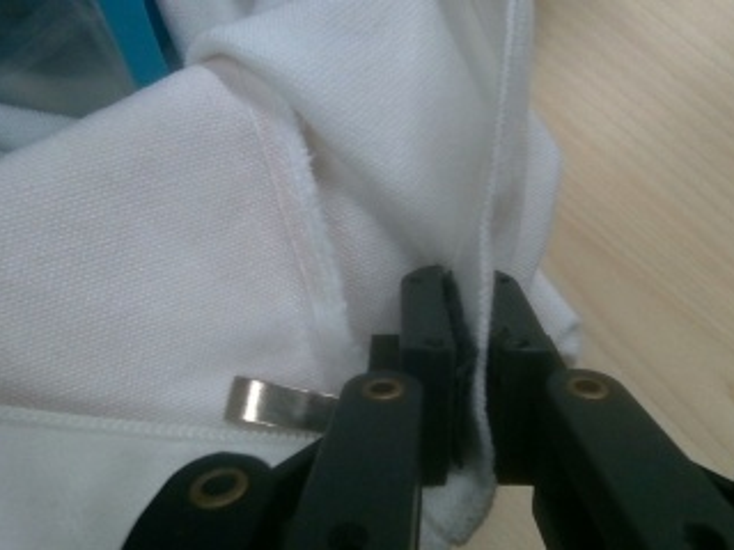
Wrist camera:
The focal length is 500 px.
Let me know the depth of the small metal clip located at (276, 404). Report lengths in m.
0.096 metres
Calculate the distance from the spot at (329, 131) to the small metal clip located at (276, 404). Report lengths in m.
0.052 metres
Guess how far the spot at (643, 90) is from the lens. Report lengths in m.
0.177 metres
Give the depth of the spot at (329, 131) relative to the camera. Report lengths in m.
0.094 metres
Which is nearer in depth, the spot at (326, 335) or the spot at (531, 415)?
the spot at (531, 415)
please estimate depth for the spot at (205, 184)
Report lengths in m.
0.093 metres
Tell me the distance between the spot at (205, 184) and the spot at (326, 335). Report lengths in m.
0.036 metres
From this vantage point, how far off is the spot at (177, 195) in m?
0.091 metres
